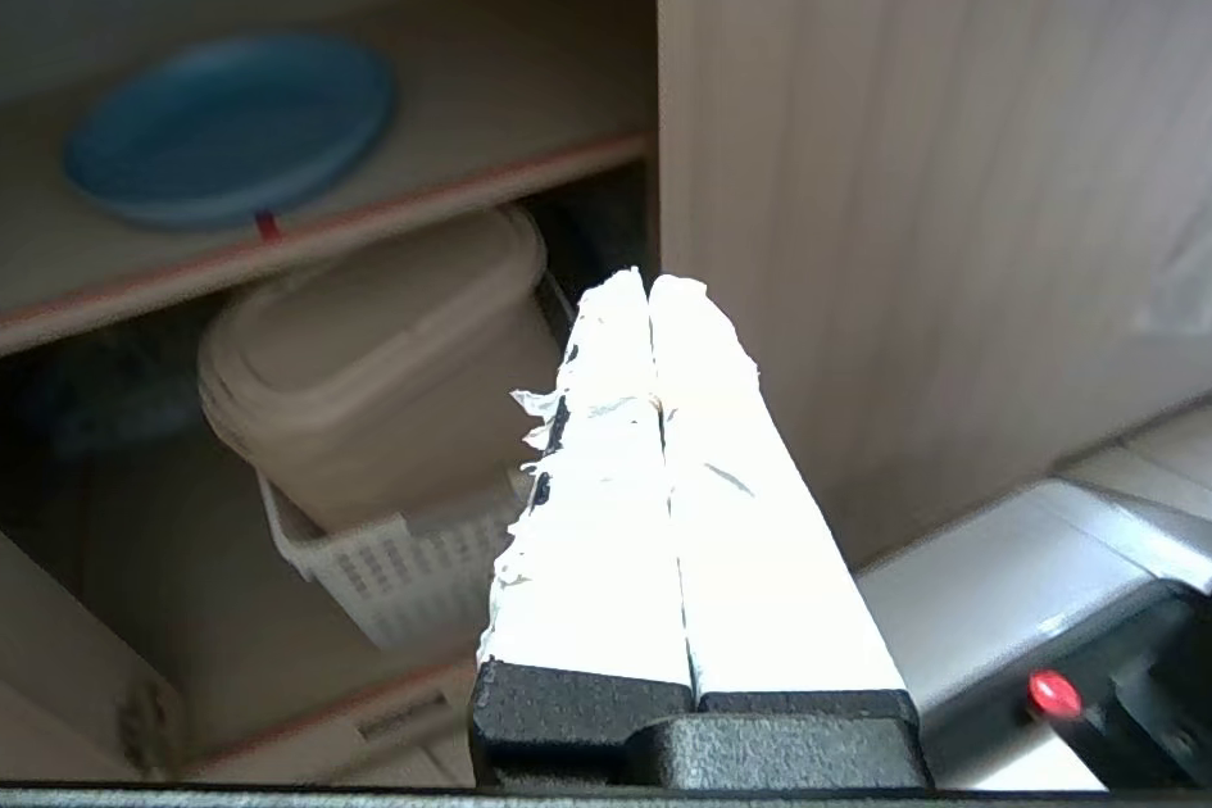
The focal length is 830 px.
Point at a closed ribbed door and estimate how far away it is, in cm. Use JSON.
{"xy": [908, 166], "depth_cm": 42.1}
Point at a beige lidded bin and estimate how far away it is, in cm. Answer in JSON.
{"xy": [372, 372], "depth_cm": 51.5}
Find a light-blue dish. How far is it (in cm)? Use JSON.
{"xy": [228, 127], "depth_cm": 53.0}
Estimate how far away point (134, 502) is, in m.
0.843
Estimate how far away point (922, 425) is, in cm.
63.1
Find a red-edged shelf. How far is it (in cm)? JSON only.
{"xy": [243, 257], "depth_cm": 44.9}
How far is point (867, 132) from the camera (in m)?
0.394
